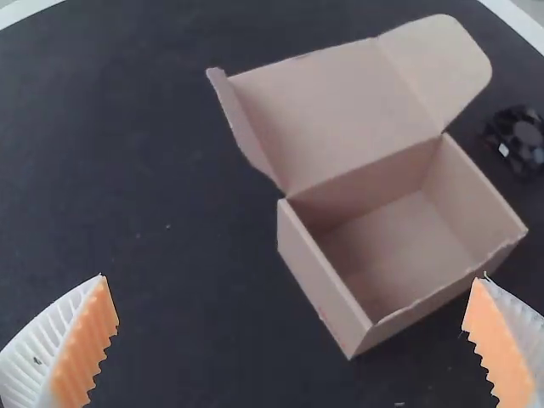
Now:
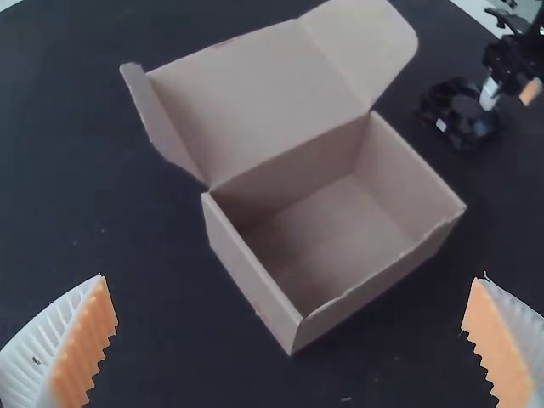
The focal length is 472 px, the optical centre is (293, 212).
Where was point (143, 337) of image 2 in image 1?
[208, 335]
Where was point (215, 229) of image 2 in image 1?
[288, 234]
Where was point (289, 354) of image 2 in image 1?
[349, 358]
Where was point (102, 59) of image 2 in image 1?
[177, 60]
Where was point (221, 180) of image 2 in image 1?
[299, 188]
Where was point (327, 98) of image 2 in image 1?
[403, 116]
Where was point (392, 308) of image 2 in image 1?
[449, 322]
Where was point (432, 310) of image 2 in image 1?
hidden
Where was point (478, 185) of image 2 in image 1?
[536, 209]
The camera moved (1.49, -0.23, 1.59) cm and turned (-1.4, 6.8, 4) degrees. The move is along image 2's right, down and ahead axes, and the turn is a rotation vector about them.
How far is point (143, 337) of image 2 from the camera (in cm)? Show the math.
Match in image 1: (208, 335)
Lens distortion: too large to triangulate
Estimated depth ≈ 37.5 cm
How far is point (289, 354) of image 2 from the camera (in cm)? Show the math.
Match in image 1: (349, 358)
Lens distortion: too large to triangulate
Estimated depth ≈ 37.8 cm
